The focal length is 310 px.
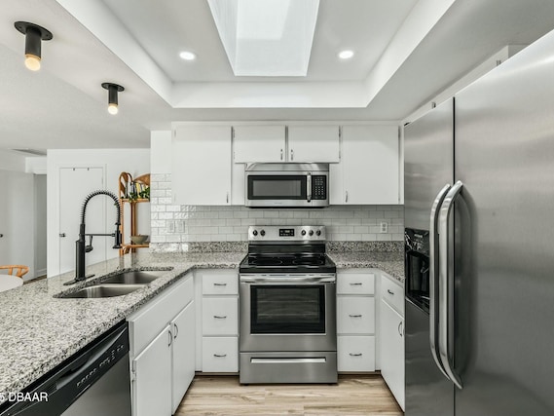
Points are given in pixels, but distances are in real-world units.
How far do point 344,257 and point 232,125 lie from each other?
1554mm

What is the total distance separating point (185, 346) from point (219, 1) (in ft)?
7.06

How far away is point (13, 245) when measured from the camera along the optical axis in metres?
5.27

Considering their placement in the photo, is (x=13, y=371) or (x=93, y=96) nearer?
(x=13, y=371)

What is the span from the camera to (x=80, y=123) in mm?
3399

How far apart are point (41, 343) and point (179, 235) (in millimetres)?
2157

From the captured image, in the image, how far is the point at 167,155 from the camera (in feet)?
10.3

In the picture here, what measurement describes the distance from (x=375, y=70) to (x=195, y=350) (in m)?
2.46

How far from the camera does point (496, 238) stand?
78cm

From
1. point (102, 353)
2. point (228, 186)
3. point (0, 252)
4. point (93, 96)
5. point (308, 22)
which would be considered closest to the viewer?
point (102, 353)

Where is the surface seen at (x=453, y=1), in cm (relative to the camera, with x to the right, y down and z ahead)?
(70, -82, 123)

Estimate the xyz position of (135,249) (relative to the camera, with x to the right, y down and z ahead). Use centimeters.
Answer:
(-184, 55, 408)

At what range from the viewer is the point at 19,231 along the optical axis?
541cm

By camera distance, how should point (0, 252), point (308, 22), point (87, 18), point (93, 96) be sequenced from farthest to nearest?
point (0, 252) → point (93, 96) → point (308, 22) → point (87, 18)

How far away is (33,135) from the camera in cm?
398

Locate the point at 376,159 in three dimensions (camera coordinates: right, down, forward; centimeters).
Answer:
(92, -45, 286)

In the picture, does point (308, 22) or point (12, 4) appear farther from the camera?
point (308, 22)

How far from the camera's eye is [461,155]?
94cm

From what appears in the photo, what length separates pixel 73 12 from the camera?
129cm

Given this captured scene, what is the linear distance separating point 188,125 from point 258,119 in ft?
2.13

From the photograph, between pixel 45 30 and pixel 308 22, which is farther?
pixel 308 22

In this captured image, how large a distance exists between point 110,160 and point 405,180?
470cm

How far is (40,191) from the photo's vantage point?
5.86 meters
